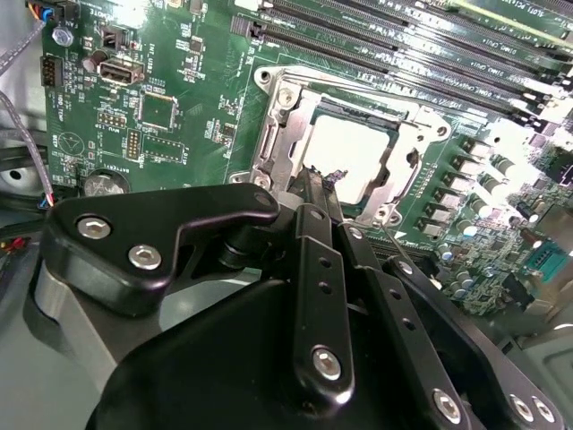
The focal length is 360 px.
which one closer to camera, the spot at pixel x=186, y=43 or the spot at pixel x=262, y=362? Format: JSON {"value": "spot at pixel x=262, y=362"}
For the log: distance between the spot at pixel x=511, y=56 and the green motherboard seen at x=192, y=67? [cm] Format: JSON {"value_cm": 14.7}
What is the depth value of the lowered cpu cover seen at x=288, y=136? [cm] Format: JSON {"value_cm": 17.2}
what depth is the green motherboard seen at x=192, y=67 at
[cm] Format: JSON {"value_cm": 16.0}
